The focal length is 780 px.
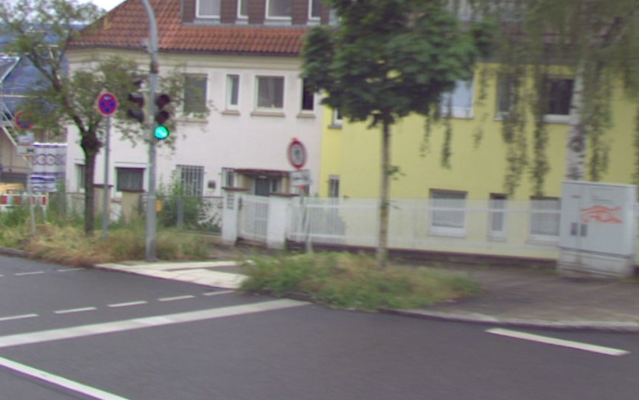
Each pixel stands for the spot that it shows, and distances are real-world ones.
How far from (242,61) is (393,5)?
1570 cm

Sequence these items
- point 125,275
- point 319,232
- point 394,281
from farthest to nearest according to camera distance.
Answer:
point 319,232 → point 125,275 → point 394,281

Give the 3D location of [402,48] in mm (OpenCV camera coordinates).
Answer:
(1034, -1816, 9470)

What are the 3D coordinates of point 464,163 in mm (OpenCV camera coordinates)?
(3727, -909, 19607)

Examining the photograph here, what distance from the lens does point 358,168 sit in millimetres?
20425

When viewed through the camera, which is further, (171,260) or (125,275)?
(171,260)

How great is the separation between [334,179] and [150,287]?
13125 mm

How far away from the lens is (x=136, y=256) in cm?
1470

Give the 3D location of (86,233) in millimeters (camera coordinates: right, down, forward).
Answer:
(-4597, 638, 15961)

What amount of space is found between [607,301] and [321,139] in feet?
51.7

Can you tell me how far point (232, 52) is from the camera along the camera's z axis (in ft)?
81.9

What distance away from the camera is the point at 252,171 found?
2535 cm

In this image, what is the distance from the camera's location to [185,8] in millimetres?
26415

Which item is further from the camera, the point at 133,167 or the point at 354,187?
the point at 133,167

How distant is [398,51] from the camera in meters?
9.48

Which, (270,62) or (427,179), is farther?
(270,62)

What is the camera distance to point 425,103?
1018 centimetres

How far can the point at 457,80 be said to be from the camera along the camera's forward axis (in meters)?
9.30

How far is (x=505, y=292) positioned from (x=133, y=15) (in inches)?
807

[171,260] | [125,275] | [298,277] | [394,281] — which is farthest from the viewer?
[171,260]

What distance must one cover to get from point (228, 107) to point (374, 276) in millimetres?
16417

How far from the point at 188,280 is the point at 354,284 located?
337 cm

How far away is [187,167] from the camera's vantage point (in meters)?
26.0
